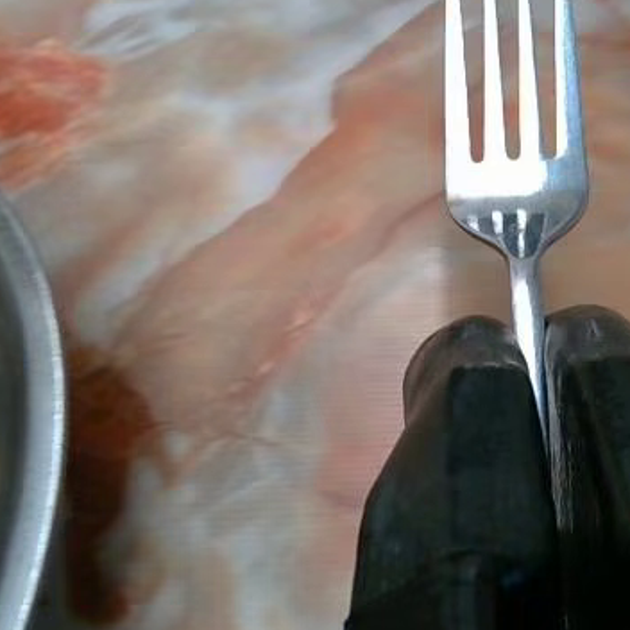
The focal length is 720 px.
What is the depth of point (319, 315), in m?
0.155
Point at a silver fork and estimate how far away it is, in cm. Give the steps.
Pixel: (521, 203)
Edges: (446, 195), (587, 192)
Apparent size = sqrt((587 - 446)**2 + (195 - 192)**2) = 141 px
Real size ~ 2.4 cm
Depth = focal length * real size / apparent size = 720 * 2.4 / 141 = 12.3 cm
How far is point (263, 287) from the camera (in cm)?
16.0
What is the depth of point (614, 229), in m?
0.168
